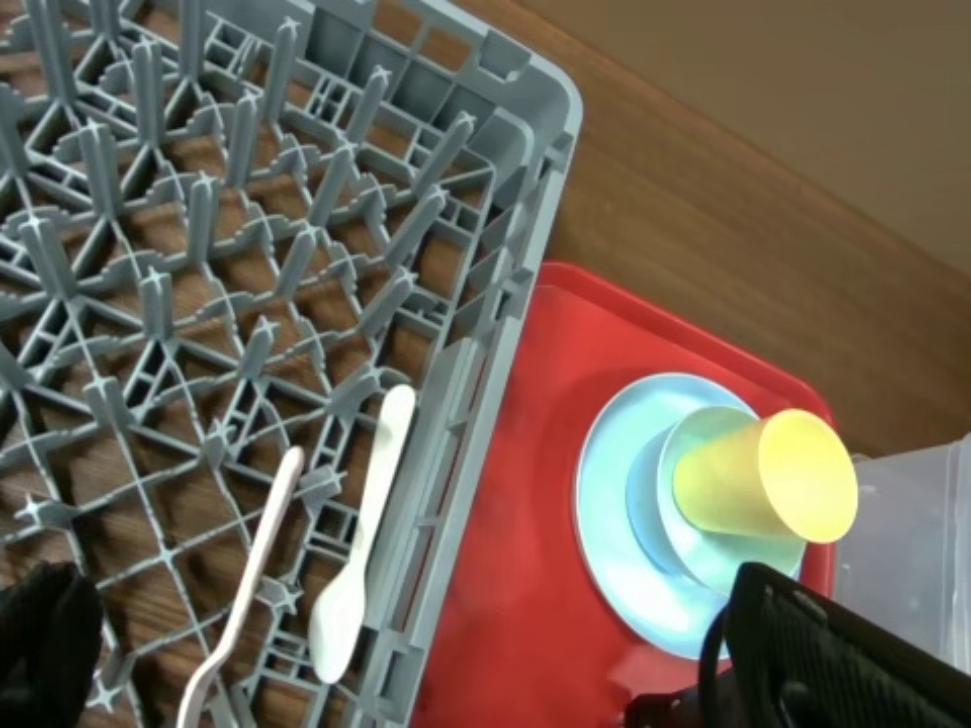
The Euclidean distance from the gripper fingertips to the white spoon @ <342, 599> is 0.251 m.
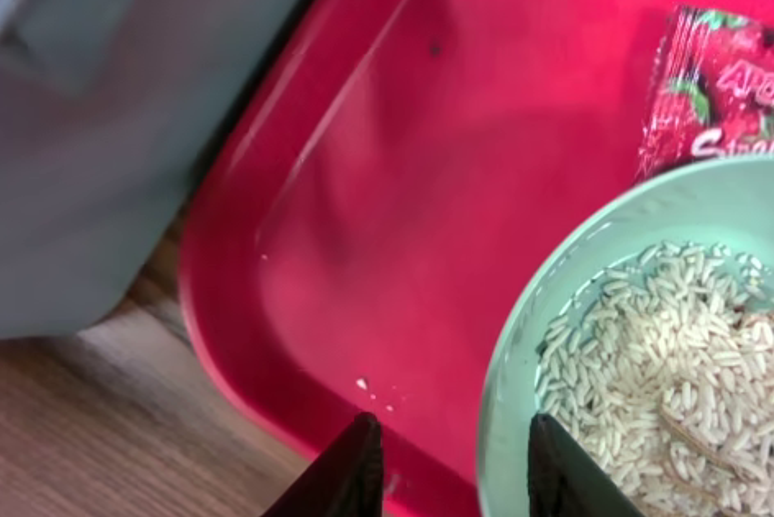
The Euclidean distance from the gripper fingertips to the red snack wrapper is 0.129 m.
